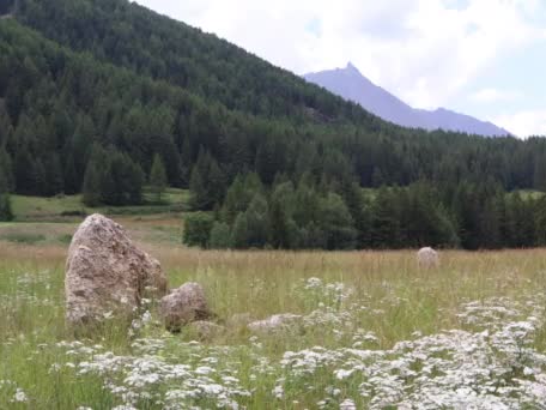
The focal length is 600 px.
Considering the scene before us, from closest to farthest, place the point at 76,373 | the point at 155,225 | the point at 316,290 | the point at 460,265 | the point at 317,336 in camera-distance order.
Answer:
the point at 76,373, the point at 317,336, the point at 316,290, the point at 460,265, the point at 155,225

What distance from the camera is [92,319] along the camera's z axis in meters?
7.21

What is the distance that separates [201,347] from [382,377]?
1.98 meters

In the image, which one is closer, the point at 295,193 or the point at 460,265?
the point at 460,265

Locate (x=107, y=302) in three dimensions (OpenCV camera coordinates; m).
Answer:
(-2.08, 1.23, 7.66)

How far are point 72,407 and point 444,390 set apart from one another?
2.54m

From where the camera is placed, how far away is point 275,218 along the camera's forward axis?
65.1 m

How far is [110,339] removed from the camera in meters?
6.34

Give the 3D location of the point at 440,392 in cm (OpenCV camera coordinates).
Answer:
(104, 117, 369)

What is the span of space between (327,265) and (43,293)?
5.80 m

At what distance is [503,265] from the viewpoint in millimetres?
12411

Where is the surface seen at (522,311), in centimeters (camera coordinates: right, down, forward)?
(292, 124, 687)

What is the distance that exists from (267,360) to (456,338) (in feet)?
5.32

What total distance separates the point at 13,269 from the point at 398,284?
25.2 ft

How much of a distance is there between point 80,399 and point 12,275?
7.99m

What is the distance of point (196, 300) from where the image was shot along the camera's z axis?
26.3 feet

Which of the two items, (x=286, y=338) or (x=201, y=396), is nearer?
(x=201, y=396)

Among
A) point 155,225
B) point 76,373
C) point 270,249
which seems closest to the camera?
point 76,373

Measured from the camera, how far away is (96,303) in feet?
24.8

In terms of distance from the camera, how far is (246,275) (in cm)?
1120

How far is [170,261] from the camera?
14365 mm

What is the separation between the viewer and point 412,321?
276 inches

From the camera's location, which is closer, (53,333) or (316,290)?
(53,333)
